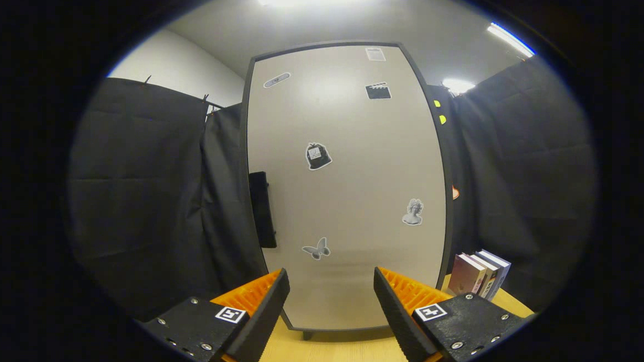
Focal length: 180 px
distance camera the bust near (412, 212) The depth is 27.7 centimeters.
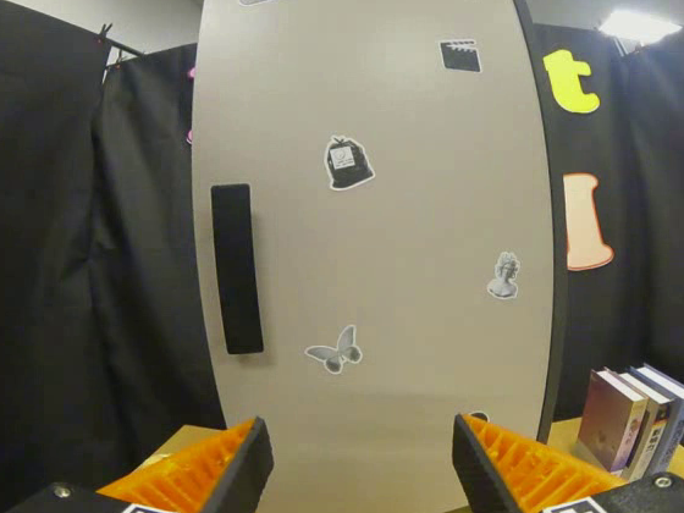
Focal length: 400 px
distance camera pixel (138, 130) The depth is 102.6 centimeters.
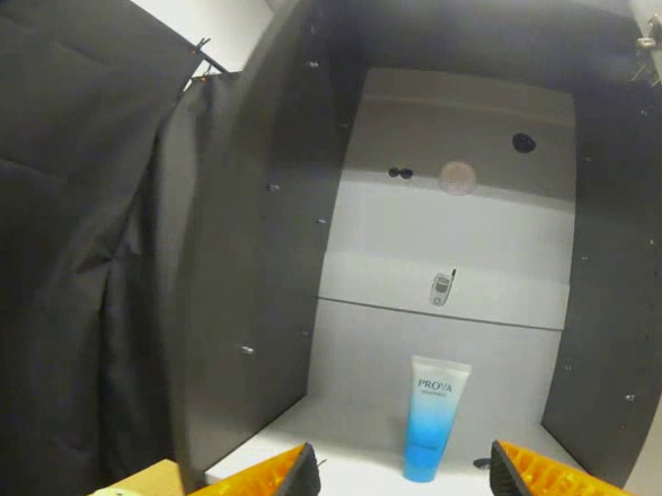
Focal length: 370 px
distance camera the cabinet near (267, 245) The depth is 33.4 centimeters.
